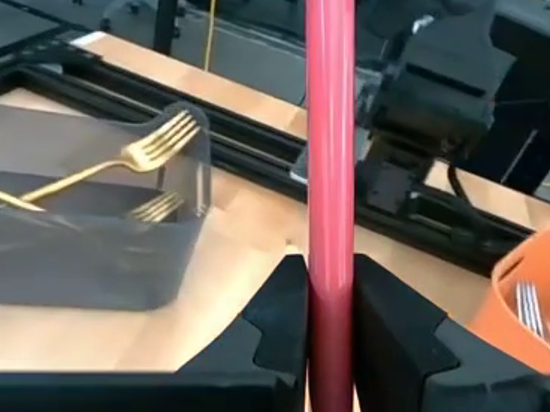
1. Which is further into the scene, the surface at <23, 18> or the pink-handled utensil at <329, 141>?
The surface at <23, 18>
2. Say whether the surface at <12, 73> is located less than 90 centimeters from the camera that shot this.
Yes
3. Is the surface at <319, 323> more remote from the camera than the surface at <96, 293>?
No
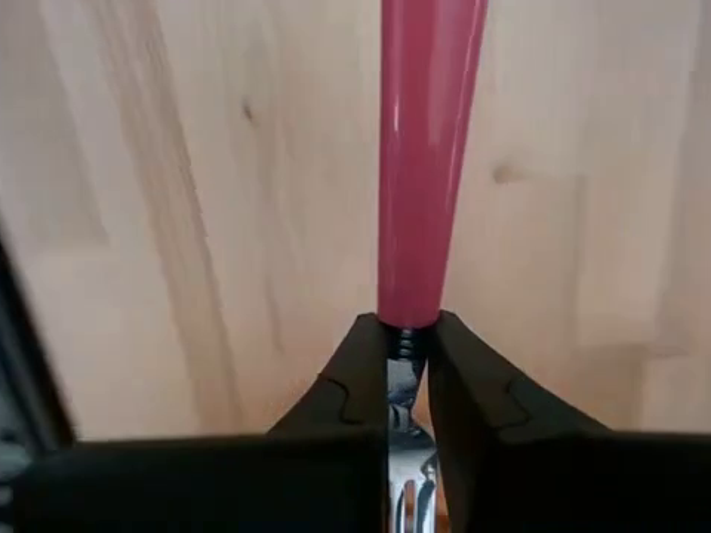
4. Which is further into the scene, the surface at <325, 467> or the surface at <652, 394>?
The surface at <652, 394>
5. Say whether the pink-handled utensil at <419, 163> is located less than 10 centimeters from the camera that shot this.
Yes
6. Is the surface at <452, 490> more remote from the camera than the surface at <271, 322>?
No
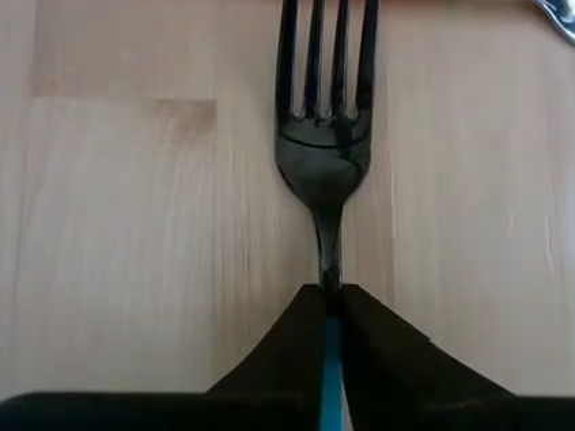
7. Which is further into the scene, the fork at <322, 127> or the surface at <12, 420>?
The fork at <322, 127>
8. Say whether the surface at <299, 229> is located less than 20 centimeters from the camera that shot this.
Yes
